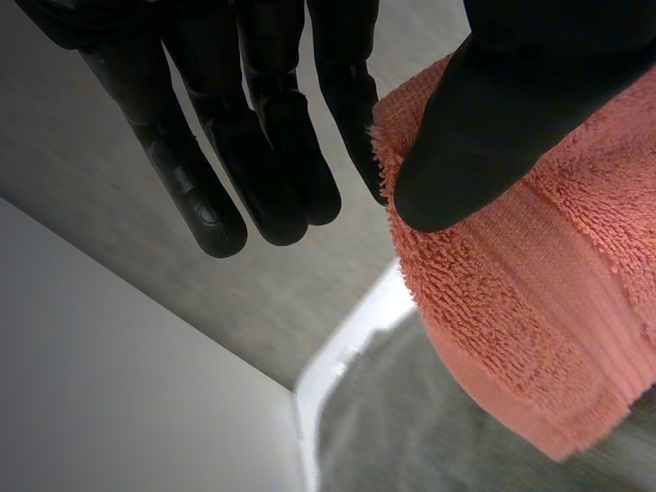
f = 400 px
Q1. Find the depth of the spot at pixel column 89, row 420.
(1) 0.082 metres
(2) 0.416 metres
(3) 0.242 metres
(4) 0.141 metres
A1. (2)

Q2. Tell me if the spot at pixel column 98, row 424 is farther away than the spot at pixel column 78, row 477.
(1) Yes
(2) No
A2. (1)

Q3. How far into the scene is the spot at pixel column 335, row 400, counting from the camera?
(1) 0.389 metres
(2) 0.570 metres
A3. (2)

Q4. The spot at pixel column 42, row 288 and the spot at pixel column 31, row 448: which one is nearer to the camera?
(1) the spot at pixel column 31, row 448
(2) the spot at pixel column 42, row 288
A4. (1)

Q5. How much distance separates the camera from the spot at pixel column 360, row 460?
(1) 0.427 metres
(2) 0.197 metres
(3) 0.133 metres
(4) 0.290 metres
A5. (1)

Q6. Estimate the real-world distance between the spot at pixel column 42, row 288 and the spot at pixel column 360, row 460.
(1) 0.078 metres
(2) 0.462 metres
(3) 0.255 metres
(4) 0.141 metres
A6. (2)

